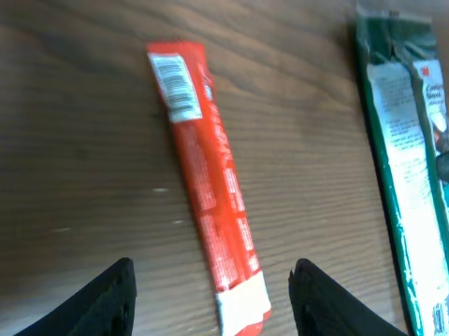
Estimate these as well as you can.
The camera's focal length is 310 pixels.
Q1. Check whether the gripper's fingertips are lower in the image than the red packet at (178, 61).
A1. Yes.

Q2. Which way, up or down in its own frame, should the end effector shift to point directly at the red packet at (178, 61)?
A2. Up.

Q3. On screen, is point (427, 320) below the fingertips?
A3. Yes.

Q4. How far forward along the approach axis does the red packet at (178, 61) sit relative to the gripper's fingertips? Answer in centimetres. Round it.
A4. Approximately 8cm.

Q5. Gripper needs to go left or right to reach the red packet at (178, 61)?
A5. left

